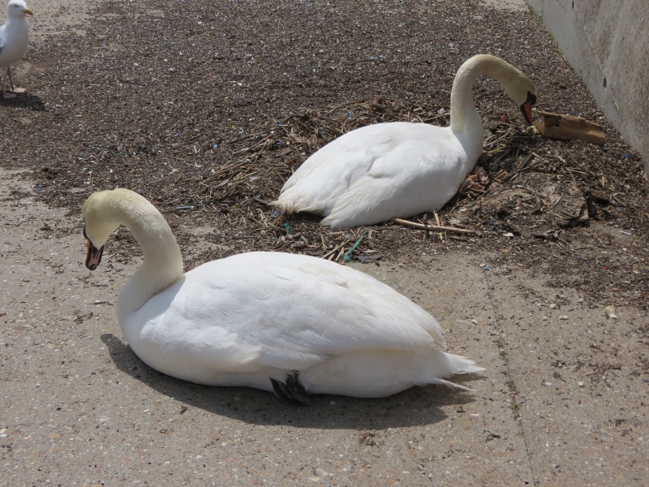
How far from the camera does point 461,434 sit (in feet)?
12.3

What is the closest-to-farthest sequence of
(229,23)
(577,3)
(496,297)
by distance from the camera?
(496,297)
(577,3)
(229,23)

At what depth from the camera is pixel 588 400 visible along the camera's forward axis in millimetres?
3980

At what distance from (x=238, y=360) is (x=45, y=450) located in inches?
41.6

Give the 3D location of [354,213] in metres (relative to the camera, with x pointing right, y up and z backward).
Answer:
(0.24, 0.24, -5.81)

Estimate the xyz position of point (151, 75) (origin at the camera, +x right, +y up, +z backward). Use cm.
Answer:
(-220, 213, -920)

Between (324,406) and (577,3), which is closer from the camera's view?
(324,406)

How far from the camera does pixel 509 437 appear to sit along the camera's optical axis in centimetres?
372

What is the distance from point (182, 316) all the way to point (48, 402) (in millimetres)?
885

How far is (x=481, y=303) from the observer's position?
492 cm

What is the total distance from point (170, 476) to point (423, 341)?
57.1 inches

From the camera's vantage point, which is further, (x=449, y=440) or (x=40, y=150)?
(x=40, y=150)

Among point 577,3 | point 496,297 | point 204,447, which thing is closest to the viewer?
point 204,447

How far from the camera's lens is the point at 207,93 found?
8.49 metres

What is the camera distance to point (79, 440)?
3.72 metres

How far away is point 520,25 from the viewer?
10.7 m

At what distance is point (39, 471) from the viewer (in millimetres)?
3523

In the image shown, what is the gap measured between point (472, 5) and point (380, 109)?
4.90 meters

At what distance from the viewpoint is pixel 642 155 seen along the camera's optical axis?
6785 millimetres

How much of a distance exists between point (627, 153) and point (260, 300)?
15.1 feet

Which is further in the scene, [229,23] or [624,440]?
[229,23]

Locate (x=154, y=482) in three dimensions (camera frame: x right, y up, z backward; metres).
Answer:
(-0.81, -1.14, -3.46)

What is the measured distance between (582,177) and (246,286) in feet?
12.1
